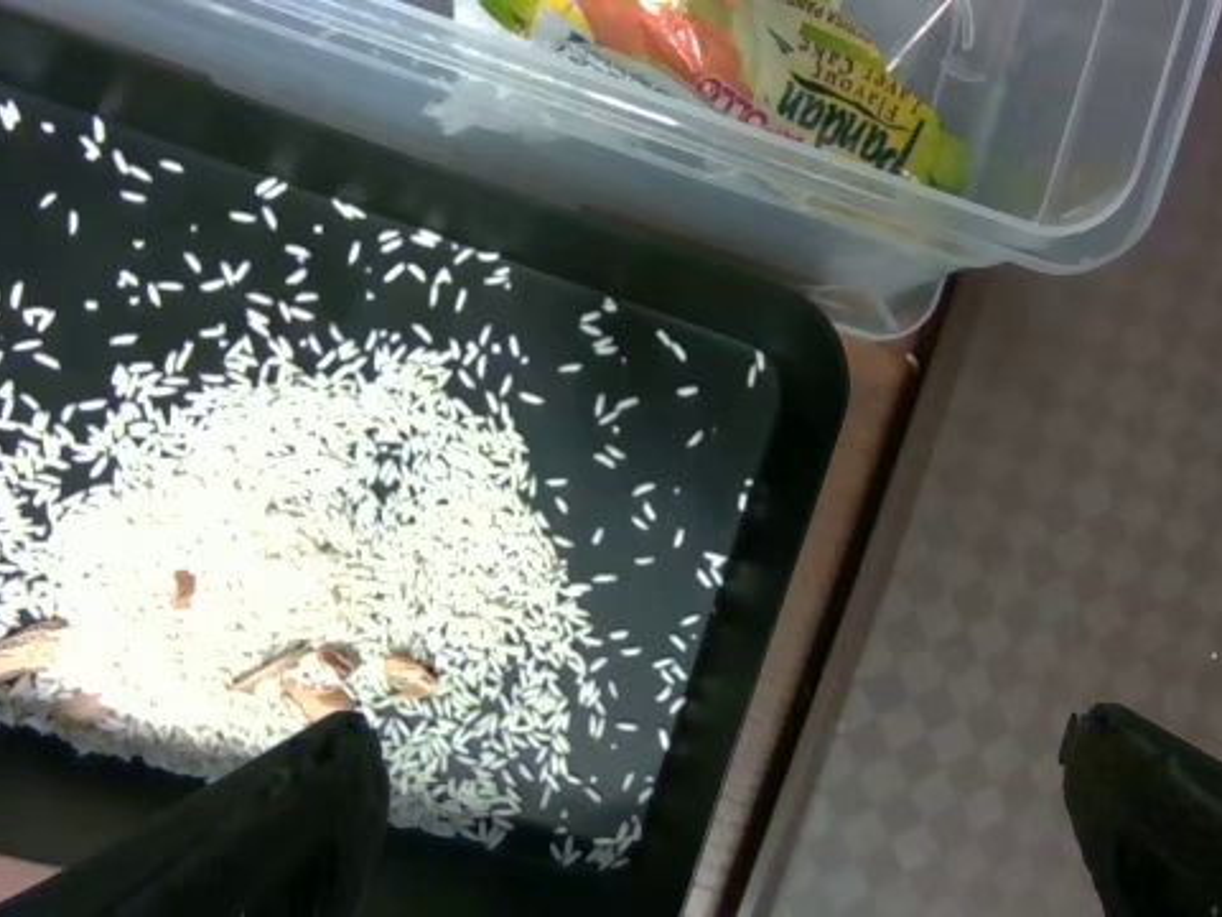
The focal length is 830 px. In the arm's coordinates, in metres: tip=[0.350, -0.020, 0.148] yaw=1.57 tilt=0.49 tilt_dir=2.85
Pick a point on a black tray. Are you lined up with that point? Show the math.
Black tray: at (3, 793)
Where the gripper would land: (638, 580)
Error right in the image ~ -0.167 m
Error up in the image ~ -0.054 m
Image right, in the arm's axes = (cos(yaw), sin(yaw)) = (cos(1.57), sin(1.57)) = (0.001, 1.000)
Image up, in the arm's axes = (-sin(yaw), cos(yaw)) = (-1.000, 0.001)
Move = error right * image right + error up * image up = -0.167 * (0.001, 1.000) + (-0.054) * (-1.000, 0.001) = (0.054, -0.167) m
Goal = tip + move = (0.350, -0.020) + (0.054, -0.167) = (0.404, -0.187) m
Distance to move = sqrt(0.054**2 + (-0.167)**2) = 0.176 m
Lined up (within 0.02 m)? 0.176 >= 0.02, so no
